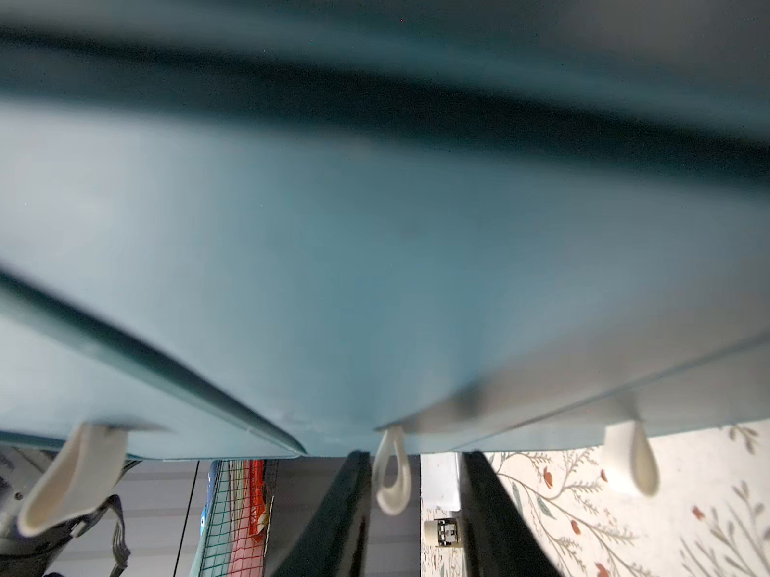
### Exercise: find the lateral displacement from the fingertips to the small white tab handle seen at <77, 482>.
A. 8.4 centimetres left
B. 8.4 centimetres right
A

